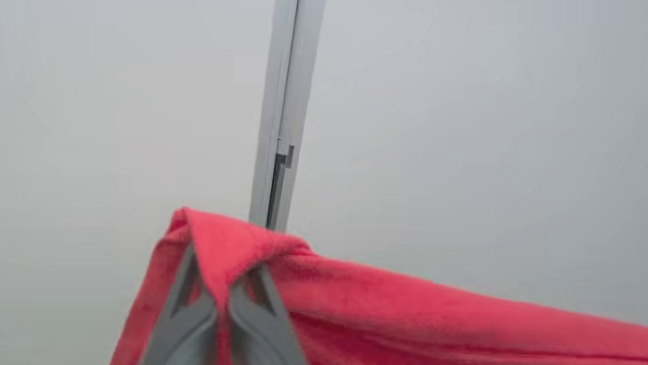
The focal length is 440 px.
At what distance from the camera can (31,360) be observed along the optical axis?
0.325m

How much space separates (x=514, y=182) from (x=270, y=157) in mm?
455

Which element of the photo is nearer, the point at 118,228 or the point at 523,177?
the point at 118,228

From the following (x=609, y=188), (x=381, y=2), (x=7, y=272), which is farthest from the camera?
(x=609, y=188)

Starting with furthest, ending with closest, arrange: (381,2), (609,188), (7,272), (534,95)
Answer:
(609,188), (534,95), (381,2), (7,272)

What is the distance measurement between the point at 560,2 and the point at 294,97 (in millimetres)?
459

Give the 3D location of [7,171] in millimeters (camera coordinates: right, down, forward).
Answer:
(-420, -18, 518)

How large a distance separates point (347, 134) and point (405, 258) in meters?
0.258

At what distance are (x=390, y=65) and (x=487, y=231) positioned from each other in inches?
14.40

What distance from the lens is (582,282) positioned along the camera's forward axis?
0.989 meters

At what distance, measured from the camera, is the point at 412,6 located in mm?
703

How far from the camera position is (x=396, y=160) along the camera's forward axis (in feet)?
2.497

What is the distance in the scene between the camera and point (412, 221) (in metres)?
0.804

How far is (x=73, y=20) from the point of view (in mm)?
517

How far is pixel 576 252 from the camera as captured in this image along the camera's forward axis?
96.0cm

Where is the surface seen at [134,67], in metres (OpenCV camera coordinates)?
(-0.250, -0.155, 0.561)

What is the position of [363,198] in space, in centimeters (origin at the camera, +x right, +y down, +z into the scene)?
(6.3, 2.8, 75.7)

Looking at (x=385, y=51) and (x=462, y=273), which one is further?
(x=462, y=273)

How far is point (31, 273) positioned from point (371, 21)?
620 mm

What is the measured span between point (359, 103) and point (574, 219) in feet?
1.680

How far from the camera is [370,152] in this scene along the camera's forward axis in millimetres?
739

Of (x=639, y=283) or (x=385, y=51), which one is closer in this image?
(x=385, y=51)

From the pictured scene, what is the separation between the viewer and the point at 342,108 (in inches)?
27.64
